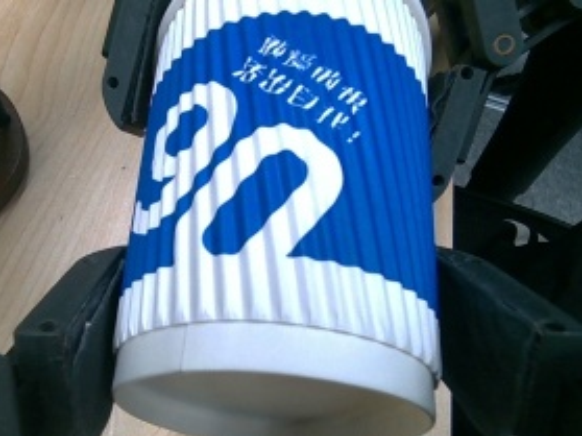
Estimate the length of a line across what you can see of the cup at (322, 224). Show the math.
True span ~ 4.9 cm
Opposite edges: (132, 224), (432, 224)
Apparent span = 432 - 132 = 300 px
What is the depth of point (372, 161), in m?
0.068
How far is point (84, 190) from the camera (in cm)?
21.8
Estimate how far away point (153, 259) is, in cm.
6.8
